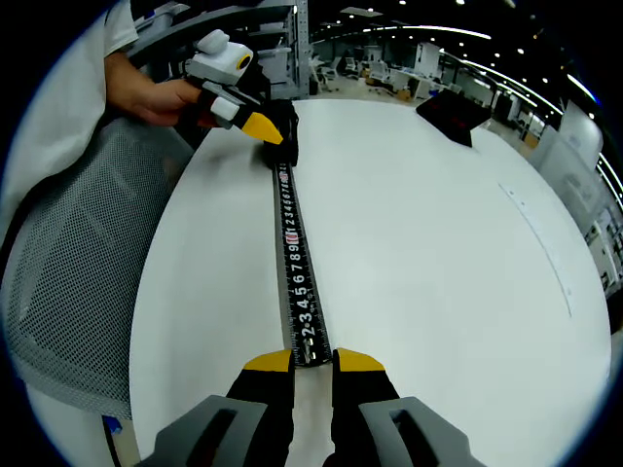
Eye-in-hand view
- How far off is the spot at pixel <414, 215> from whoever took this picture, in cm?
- It's 21.2 centimetres away.
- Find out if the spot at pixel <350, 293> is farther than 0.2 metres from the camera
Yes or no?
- no
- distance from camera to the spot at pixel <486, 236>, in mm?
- Estimated at 199 millimetres.
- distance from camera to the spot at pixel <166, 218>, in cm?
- 21.0 centimetres from the camera.
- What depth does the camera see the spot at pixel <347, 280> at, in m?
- Roughly 0.168 metres.
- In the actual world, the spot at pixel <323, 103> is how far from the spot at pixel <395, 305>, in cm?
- About 51.1 centimetres.
